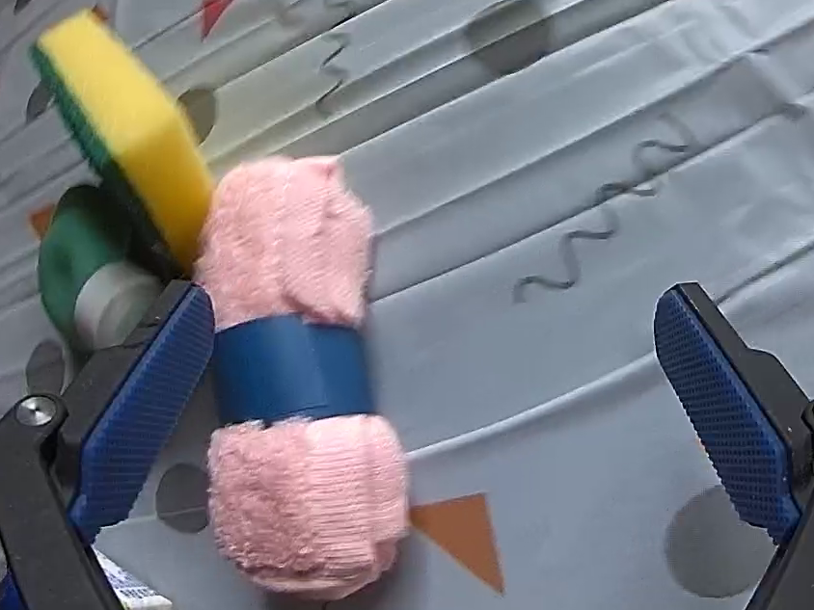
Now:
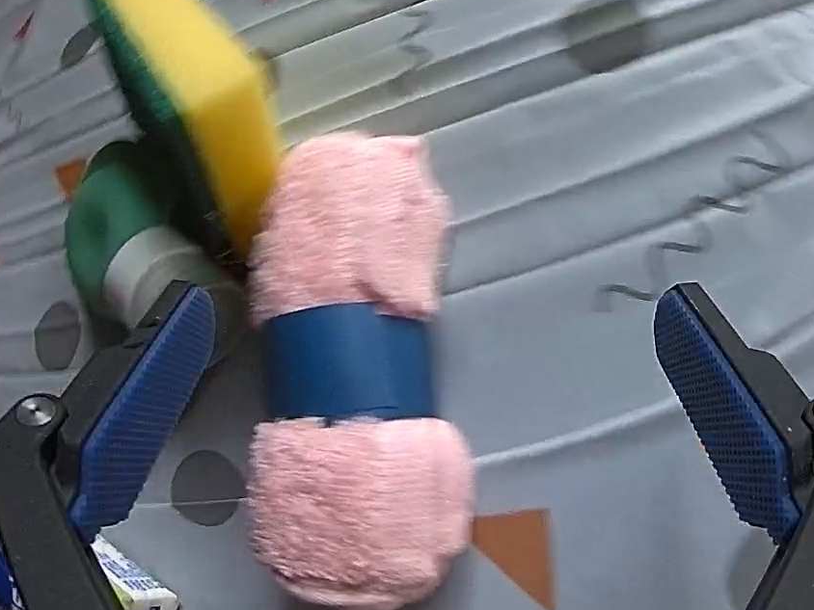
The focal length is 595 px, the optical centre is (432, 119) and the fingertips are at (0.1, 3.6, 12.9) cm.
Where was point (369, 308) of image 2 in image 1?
[297, 318]
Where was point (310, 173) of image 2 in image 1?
[235, 200]
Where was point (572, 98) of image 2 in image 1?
[479, 103]
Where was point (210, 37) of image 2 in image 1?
[139, 85]
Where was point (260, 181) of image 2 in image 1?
[196, 211]
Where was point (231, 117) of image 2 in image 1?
[160, 156]
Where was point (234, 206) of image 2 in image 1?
[175, 236]
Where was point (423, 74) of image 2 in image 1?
[343, 94]
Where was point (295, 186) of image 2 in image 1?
[223, 213]
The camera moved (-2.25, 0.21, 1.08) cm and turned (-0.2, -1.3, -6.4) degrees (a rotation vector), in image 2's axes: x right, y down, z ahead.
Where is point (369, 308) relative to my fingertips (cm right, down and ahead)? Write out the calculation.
Same point in image 1: (297, 318)
Lens distortion: too large to triangulate
Depth by eye ≈ 13.7 cm
Right of the camera ≈ -1.5 cm
Down from the camera ≈ 4.5 cm
Offset = (right, down, depth) − fingertips = (-1.5, 4.5, 13.7) − (0.1, 3.6, 12.9) = (-1.6, 0.9, 0.8) cm
Between the fingers? maybe
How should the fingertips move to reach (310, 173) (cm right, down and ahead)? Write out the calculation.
Same point in image 1: (235, 200)
Lens distortion: too large to triangulate
Depth by eye ≈ 15.4 cm
Right of the camera = (x − centre x) × depth / focal length = (310 − 432) × 15.4 / 595 = -3.2 cm
Down from the camera = (y − centre y) × depth / focal length = (173 − 119) × 15.4 / 595 = 1.4 cm
Offset = (right, down, depth) − fingertips = (-3.2, 1.4, 15.4) − (0.1, 3.6, 12.9) = (-3.3, -2.2, 2.5) cm
Between the fingers? no
